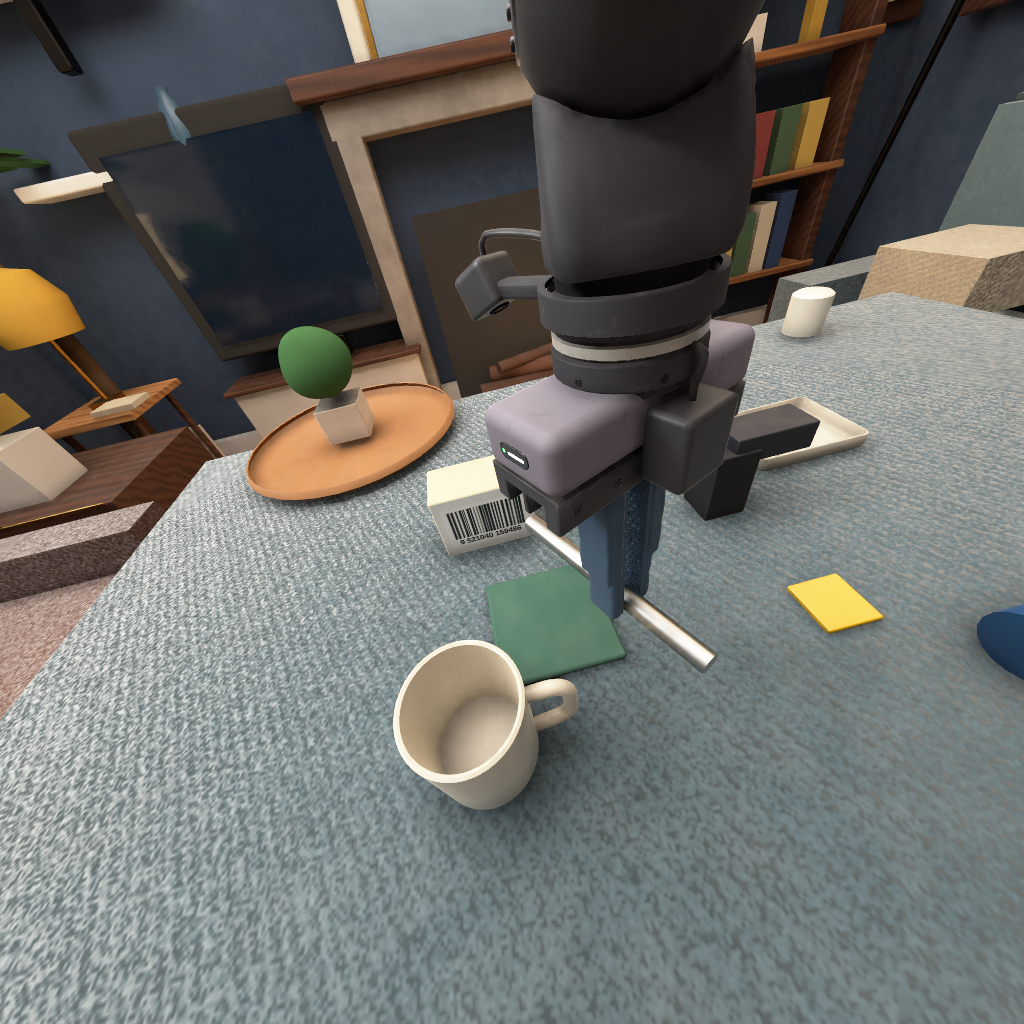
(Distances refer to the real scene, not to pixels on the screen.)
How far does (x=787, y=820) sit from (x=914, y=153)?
11.335 feet

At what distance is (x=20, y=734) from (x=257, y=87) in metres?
2.503

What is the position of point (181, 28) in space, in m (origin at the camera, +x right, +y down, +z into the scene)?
(-1.331, -1.947, 1.505)

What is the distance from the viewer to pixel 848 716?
0.943 feet

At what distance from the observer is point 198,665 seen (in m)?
0.425

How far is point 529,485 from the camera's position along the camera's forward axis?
15.8 cm

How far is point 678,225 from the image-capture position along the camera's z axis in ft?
0.357

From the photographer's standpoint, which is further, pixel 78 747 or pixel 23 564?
pixel 23 564

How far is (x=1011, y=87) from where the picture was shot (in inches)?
65.54

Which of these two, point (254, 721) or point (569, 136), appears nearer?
point (569, 136)

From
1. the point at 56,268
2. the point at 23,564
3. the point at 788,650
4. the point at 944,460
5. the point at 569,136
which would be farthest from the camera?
the point at 56,268

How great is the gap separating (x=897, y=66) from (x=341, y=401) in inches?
135.80

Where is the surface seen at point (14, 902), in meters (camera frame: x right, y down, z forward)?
(-0.387, 0.304, 0.291)

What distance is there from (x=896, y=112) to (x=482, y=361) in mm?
2655

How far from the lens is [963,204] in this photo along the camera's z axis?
150.2 cm

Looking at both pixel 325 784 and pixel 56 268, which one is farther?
pixel 56 268

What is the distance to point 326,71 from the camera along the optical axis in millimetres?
1480

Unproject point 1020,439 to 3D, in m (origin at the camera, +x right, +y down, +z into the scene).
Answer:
(0.632, -0.090, 0.464)

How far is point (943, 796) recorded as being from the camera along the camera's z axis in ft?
0.810

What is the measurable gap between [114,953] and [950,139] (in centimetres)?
370.2

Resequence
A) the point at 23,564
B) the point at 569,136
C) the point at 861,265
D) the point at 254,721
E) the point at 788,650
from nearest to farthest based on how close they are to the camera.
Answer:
the point at 569,136 → the point at 788,650 → the point at 254,721 → the point at 23,564 → the point at 861,265

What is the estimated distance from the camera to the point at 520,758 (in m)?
0.252

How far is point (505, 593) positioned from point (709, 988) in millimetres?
296
